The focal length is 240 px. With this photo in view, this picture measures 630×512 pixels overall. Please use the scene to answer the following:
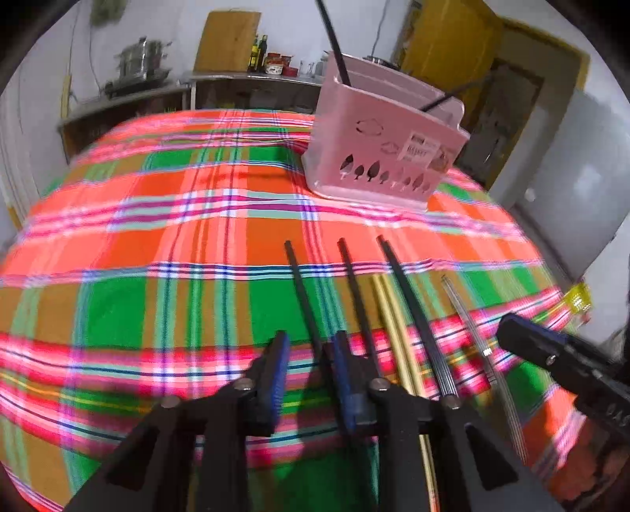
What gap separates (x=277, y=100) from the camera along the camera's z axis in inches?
47.00

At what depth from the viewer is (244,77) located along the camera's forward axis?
31.03 inches

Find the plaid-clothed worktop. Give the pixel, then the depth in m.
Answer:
(158, 221), 0.156 m

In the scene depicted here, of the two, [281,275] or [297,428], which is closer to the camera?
[297,428]

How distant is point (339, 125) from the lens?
17.2 centimetres

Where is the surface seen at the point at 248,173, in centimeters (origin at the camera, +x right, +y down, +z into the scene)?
(-6.2, -9.8, 21.4)

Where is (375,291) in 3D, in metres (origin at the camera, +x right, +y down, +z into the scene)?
(0.043, 0.011, 0.163)

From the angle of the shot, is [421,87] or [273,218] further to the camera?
[421,87]

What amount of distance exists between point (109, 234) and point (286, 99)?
4.924 feet

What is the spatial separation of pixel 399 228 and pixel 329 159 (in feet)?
0.300

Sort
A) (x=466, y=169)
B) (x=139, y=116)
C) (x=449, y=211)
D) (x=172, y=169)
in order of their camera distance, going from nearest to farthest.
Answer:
(x=172, y=169), (x=449, y=211), (x=139, y=116), (x=466, y=169)

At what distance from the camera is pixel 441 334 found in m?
0.152

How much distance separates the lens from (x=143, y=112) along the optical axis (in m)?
0.750

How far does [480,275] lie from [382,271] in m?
0.124

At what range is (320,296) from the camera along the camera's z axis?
0.150 metres

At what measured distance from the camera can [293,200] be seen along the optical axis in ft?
0.668

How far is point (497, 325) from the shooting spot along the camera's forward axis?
6.66 inches

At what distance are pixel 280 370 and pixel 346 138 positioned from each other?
18.4 cm

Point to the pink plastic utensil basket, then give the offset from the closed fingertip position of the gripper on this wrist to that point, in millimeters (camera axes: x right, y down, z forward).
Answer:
(378, 150), offset (60, -148, 62)
